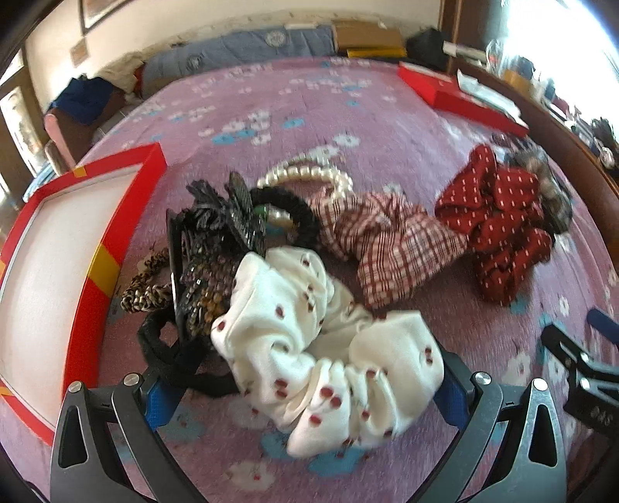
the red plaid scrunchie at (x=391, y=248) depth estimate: 10 centimetres
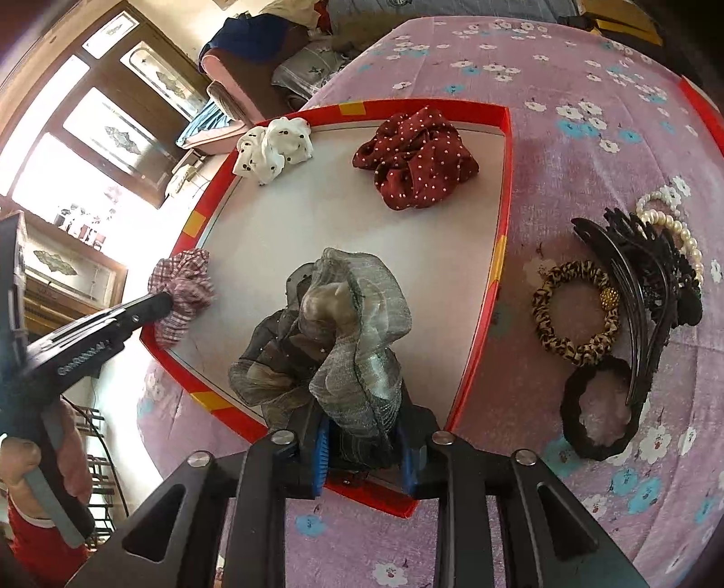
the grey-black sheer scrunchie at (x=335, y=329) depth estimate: 10 centimetres
